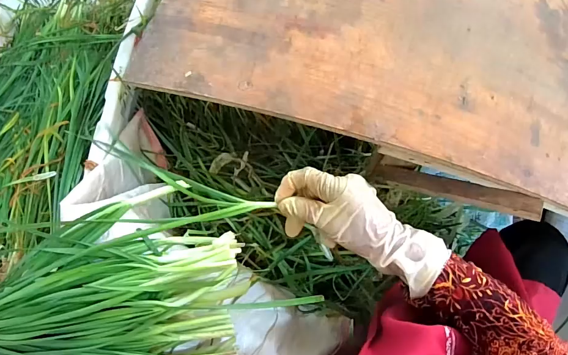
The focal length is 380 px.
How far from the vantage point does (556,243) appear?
0.413m

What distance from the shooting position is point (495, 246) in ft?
1.429

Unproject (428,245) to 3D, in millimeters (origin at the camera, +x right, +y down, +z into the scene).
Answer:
(137, 62, 331)

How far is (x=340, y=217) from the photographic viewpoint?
33.3cm

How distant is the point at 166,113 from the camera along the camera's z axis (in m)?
0.629

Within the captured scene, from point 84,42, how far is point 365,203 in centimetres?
60.1

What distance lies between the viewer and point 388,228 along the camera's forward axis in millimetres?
334

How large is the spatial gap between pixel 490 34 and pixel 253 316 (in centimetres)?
44.6

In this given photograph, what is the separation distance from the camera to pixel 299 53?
380 mm

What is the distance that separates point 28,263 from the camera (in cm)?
32.1

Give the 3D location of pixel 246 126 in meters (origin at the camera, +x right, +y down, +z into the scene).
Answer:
(-0.062, -0.085, 0.622)

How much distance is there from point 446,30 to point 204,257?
361 mm

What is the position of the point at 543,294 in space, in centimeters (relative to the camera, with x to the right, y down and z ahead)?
(32.8, 13.8, 36.7)

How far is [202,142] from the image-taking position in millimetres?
629

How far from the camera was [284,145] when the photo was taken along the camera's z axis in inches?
24.38
